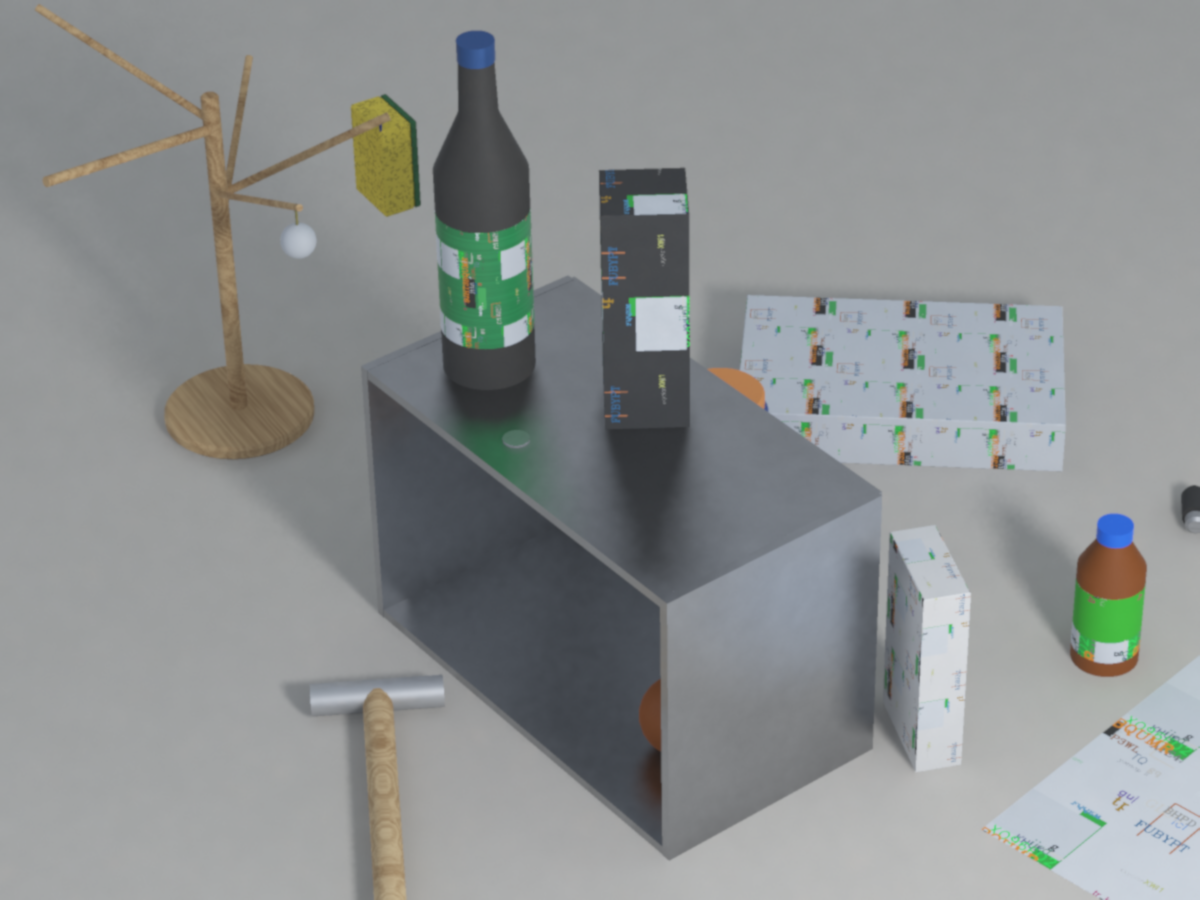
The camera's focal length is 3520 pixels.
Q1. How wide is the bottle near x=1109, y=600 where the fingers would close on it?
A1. 0.06 m

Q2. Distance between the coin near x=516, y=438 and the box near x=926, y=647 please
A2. 0.36 m

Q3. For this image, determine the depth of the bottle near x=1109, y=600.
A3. 2.89 m

